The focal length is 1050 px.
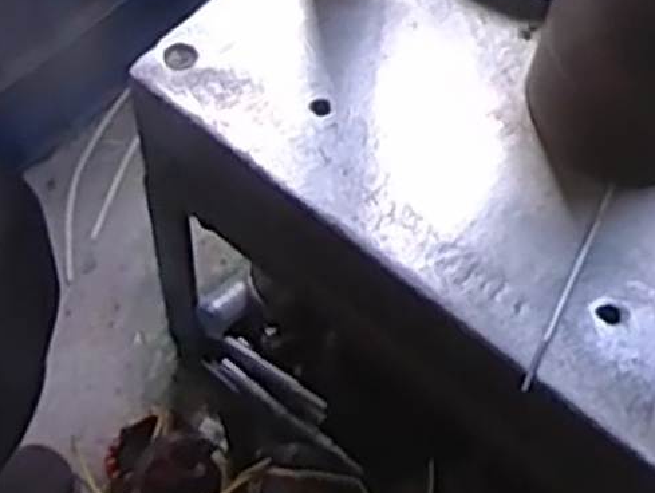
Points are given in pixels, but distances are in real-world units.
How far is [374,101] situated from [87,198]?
54.9 centimetres

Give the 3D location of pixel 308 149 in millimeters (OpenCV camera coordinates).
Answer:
(-12, -62, 674)

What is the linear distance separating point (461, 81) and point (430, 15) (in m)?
0.06

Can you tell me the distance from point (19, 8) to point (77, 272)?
284 mm

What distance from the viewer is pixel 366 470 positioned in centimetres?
94.5

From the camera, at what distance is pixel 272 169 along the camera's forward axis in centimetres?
66.2

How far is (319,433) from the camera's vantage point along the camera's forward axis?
96.9 cm

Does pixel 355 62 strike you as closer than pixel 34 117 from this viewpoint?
Yes

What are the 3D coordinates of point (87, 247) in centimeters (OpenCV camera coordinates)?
(-25.9, 0.1, 113.5)

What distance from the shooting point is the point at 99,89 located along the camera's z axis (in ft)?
3.95

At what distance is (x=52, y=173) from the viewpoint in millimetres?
1171

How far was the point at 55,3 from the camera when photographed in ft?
3.37

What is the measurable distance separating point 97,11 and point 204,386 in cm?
40.0

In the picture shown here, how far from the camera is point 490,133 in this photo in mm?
686

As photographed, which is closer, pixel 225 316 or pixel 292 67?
pixel 292 67

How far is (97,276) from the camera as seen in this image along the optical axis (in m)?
1.12

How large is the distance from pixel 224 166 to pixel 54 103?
21.13 inches

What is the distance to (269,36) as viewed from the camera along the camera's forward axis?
719mm

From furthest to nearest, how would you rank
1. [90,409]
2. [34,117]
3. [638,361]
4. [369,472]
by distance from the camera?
[34,117]
[90,409]
[369,472]
[638,361]

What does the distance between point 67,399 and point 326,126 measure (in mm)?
514

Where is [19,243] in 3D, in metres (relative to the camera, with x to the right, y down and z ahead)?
(-0.182, -0.002, 0.619)

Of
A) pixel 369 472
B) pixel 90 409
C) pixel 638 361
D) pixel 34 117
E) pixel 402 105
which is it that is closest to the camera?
pixel 638 361

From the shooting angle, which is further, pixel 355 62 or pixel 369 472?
pixel 369 472
